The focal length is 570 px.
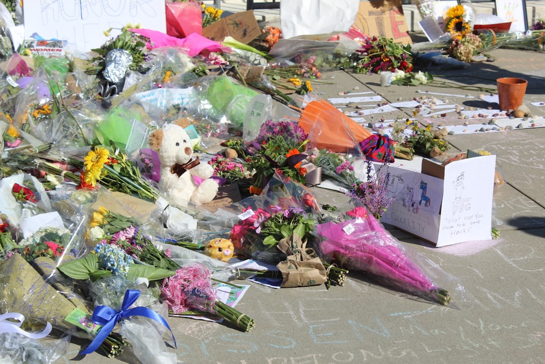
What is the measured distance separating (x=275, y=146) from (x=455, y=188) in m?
1.29

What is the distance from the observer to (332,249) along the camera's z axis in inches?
122

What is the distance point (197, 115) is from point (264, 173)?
1495 mm

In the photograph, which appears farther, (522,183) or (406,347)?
(522,183)

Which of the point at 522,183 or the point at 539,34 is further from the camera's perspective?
the point at 539,34

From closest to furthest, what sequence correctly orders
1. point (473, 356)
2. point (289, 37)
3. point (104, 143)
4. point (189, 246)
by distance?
point (473, 356)
point (189, 246)
point (104, 143)
point (289, 37)

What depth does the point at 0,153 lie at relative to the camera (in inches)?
149

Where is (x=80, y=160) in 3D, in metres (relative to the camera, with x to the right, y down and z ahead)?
(-1.35, -0.15, 4.02)

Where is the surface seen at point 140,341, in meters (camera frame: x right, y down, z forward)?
(-0.57, 0.69, 2.48)

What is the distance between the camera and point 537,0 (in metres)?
9.97

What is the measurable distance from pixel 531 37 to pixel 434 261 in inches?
238

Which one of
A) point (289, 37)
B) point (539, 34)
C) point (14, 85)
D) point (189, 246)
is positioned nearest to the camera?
point (189, 246)

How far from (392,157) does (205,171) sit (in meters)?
1.50

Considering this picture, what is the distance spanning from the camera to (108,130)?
4191 mm

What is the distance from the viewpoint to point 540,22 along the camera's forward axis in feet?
27.6

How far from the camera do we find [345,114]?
562 centimetres

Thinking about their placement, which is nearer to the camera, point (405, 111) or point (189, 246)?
point (189, 246)

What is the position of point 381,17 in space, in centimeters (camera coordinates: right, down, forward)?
(151, -226, 788)

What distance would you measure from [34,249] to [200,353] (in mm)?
1024

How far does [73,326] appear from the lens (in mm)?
2594

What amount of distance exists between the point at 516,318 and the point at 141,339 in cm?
179

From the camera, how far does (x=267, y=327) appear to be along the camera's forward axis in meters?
2.76

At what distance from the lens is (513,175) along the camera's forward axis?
170 inches
